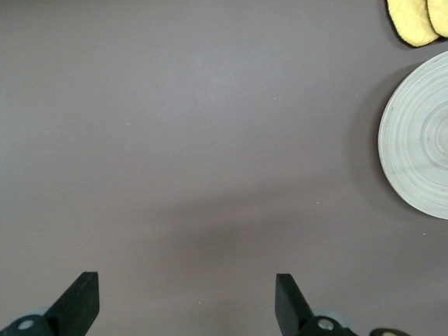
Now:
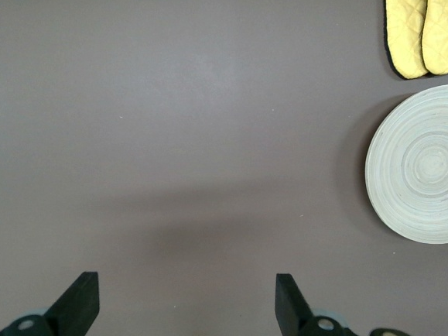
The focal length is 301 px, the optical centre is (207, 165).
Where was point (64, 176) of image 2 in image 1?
[83, 185]
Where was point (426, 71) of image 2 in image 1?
[437, 36]
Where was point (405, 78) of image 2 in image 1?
[414, 46]
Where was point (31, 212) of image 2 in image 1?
[57, 222]
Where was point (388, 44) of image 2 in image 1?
[390, 13]
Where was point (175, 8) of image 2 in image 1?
[166, 12]
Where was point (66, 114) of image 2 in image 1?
[78, 128]
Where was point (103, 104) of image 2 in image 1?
[110, 114]
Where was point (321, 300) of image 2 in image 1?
[349, 289]
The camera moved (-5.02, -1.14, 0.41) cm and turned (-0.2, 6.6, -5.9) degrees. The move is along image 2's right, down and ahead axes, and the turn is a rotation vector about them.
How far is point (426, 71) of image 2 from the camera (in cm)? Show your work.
Same point in image 1: (437, 36)
Lens distortion: small
With the camera's turn undone = (437, 36) rotated by (0.2, -6.6, 5.9) degrees = (397, 66)
Shift in x = 397 - 426 = -29 px
Pixels from centre = 397 - 207 = 190 px
Depth = (focal length × move right - pixels from centre × move ahead) / shift = (301 × (-5.02) - 190 × 0.41) / (-29) = (-1511.02 - 77.9) / (-29) = -1588.92 / (-29) = 54.8 cm
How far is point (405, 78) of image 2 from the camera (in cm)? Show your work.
Same point in image 1: (414, 46)
Lens distortion: small
With the camera's turn undone = (414, 46) rotated by (0.2, -6.6, 5.9) degrees = (377, 72)
Shift in x = 377 - 405 = -28 px
Pixels from centre = 377 - 207 = 170 px
Depth = (focal length × move right - pixels from centre × move ahead) / shift = (301 × (-5.02) - 170 × 0.41) / (-28) = (-1511.02 - 69.7) / (-28) = -1580.72 / (-28) = 56.5 cm
